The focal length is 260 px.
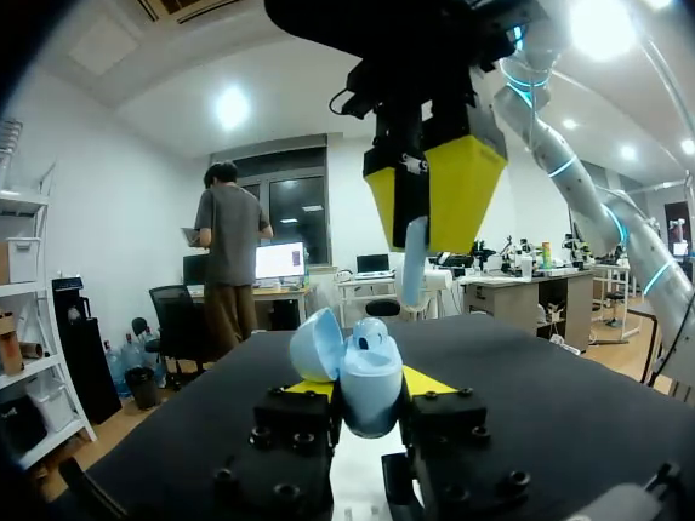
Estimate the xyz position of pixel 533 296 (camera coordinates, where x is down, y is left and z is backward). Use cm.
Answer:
(23.2, -125.3, -138.8)

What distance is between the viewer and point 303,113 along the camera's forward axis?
237.2 centimetres

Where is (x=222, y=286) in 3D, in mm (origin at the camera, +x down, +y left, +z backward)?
(135, 688, -1279)

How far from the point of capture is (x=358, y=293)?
2.205 m

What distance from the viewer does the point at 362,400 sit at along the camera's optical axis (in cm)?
8.8

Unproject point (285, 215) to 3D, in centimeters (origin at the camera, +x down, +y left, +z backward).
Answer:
(-54.0, 73.7, -294.1)

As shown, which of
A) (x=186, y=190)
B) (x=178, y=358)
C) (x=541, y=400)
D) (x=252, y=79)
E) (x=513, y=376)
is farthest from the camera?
(x=186, y=190)

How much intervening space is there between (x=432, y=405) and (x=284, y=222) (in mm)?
3011

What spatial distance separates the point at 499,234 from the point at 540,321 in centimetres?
137.2

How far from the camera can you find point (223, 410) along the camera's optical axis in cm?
27.2

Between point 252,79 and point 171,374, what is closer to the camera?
point 171,374

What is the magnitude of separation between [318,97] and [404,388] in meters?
2.647

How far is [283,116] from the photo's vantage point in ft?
7.802

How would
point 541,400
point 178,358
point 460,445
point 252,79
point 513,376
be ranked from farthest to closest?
point 252,79 → point 178,358 → point 513,376 → point 541,400 → point 460,445

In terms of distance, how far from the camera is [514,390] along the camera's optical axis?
9.63 inches

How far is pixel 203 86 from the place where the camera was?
1.631 m

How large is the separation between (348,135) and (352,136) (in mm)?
51

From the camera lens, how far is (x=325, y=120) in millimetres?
2538

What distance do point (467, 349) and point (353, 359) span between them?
0.421m

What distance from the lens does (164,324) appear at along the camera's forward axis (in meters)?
1.475

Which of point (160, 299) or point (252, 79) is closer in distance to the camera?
point (160, 299)

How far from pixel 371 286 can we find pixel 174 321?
5.315 ft

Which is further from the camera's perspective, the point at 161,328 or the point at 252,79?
the point at 252,79
